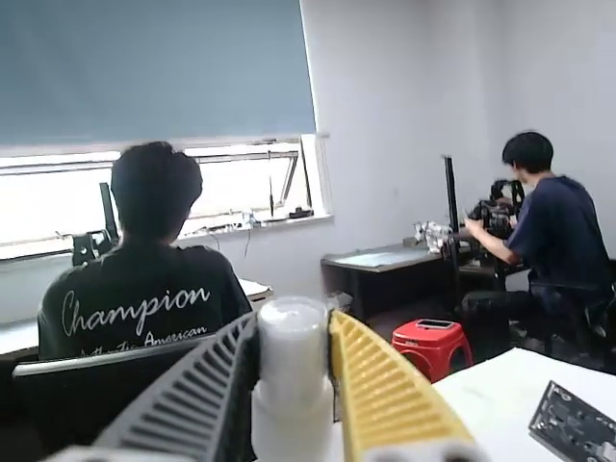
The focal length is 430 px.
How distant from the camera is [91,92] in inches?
82.03

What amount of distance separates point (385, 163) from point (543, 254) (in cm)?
122.9

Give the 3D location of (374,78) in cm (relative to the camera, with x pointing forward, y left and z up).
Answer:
(270.1, -40.5, 95.1)

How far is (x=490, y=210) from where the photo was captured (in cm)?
197.6

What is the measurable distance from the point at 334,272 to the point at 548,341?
113.1cm

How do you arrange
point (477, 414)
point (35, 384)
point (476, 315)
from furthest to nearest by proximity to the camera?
point (476, 315), point (477, 414), point (35, 384)

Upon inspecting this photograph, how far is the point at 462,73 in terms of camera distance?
9.563 ft

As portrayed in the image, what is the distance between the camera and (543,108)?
103.71 inches

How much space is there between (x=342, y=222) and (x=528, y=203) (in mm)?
1094

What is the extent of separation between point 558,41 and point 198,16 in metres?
2.017

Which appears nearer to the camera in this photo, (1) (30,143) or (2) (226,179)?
(1) (30,143)

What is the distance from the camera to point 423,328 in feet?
5.918

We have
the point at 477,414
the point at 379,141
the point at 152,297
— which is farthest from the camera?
the point at 379,141

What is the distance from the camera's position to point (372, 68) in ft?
8.840

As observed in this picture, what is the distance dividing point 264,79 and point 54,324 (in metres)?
1.872

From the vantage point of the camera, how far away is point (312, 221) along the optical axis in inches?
97.31

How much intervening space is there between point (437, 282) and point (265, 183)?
1139 millimetres

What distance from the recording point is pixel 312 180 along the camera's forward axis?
253.7 centimetres

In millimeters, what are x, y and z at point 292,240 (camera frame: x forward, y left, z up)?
(2411, 98, -48)

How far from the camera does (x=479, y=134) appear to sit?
9.830 ft

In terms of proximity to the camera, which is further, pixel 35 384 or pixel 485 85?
pixel 485 85

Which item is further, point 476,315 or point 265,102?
point 265,102

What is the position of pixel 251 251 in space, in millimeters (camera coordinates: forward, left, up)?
(2321, 311, -108)
